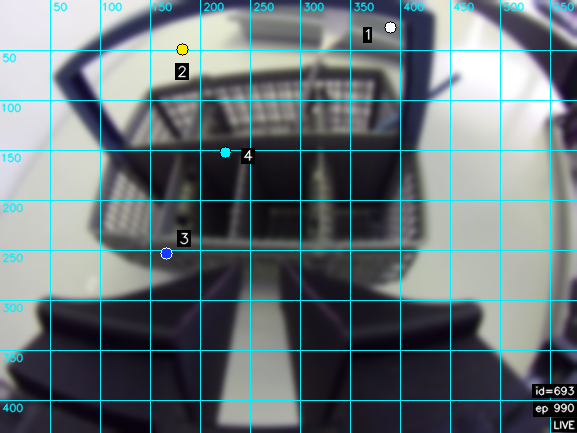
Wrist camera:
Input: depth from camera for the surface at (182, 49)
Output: 0.455 meters
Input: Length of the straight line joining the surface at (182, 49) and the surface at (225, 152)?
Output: 0.436 meters
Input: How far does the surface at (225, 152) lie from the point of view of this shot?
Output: 0.186 meters
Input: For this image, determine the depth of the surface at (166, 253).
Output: 0.164 meters
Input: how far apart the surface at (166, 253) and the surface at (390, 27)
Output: 0.489 meters
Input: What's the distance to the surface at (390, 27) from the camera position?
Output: 0.372 meters
